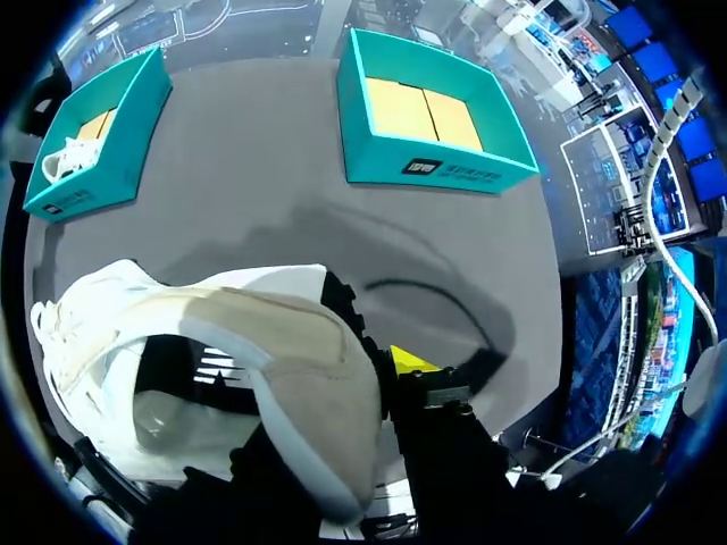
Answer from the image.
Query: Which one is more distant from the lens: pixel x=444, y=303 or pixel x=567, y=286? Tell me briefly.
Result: Pixel x=567, y=286 is further.
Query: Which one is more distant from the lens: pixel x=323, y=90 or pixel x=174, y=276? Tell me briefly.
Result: Pixel x=323, y=90 is further.
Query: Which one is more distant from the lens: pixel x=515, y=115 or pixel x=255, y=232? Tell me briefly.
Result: Pixel x=515, y=115 is further.
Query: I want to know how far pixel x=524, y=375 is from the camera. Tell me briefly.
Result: 47.3 centimetres from the camera.
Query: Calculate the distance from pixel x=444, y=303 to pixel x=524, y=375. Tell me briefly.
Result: 34.1 centimetres
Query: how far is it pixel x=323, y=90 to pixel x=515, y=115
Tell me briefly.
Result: approx 43.1 centimetres
